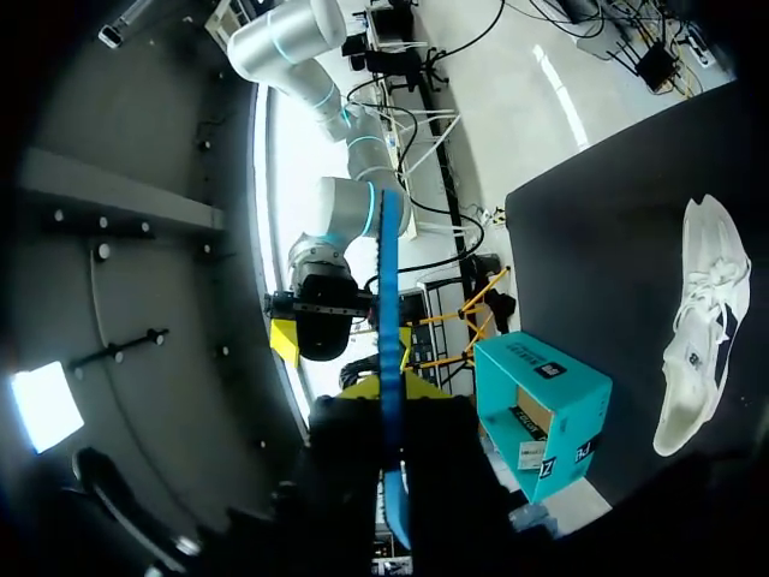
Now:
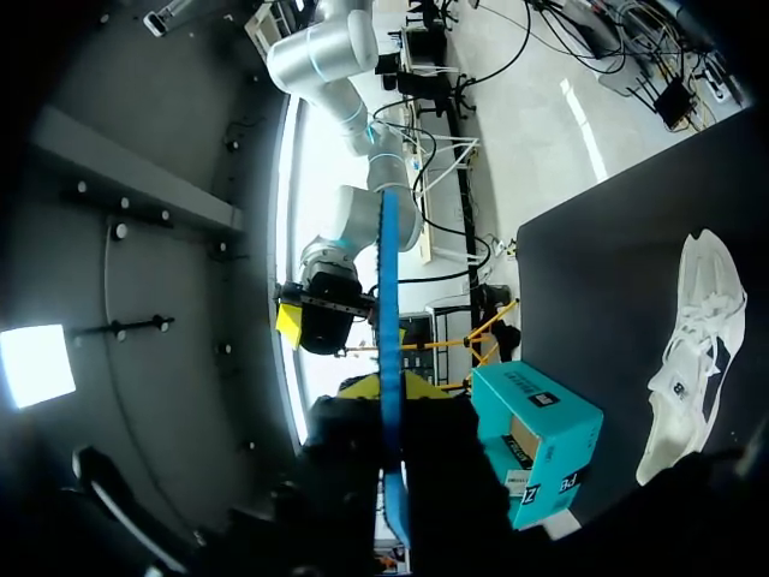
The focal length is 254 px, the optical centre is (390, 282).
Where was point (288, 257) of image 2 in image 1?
[274, 251]
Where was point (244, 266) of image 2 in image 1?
[231, 264]
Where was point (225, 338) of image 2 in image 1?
[221, 340]
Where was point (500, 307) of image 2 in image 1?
[491, 276]
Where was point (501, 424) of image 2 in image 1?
[508, 397]
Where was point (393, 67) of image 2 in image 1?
[360, 47]
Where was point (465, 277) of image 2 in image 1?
[453, 249]
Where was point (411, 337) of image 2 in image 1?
[405, 315]
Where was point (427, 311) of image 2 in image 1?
[418, 287]
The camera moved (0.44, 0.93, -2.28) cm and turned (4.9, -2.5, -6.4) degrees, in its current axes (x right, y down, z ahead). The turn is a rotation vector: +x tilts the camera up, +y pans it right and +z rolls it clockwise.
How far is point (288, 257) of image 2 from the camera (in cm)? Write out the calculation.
Same point in image 1: (274, 251)
Lens distortion: too large to triangulate
Estimated depth ≈ 322.3 cm
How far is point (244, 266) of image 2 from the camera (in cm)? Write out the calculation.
Same point in image 1: (231, 264)
Lens distortion: too large to triangulate
Estimated depth ≈ 305.3 cm
